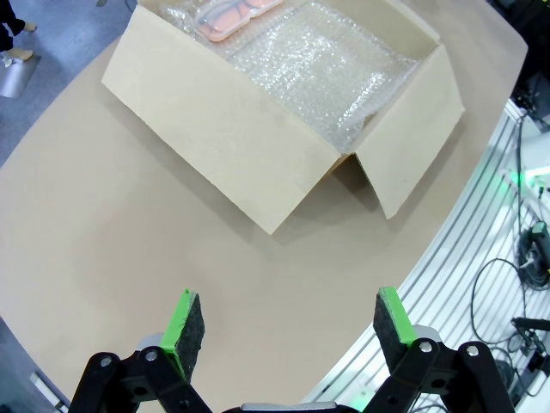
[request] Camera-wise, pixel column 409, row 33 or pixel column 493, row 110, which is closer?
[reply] Pixel column 409, row 33.
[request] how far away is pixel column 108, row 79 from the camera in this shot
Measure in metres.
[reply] 0.377 m.
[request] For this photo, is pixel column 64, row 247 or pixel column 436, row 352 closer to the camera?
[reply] Pixel column 436, row 352.
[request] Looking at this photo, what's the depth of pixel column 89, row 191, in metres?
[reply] 0.387 m.
